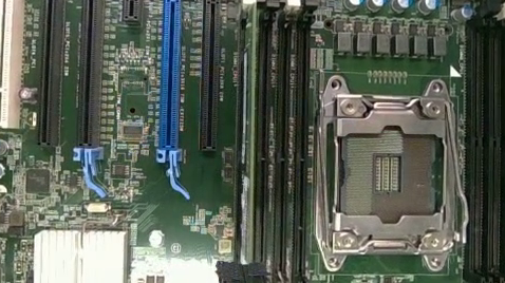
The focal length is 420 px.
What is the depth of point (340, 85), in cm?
22.4
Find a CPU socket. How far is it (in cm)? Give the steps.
Location: (386, 161)
Edges: (390, 96), (390, 253)
Span in the image = 253 - 96 = 157 px
True span: about 8.3 cm
Depth = focal length * true span / span in the image = 420 * 8.3 / 157 = 22.2 cm
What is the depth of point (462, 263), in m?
0.224
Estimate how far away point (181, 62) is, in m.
0.220
